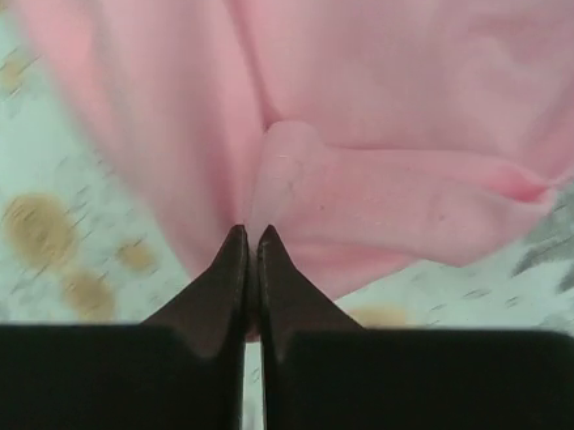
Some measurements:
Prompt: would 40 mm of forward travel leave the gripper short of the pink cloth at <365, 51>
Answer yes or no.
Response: Yes

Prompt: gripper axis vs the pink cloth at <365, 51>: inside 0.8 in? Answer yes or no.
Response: No

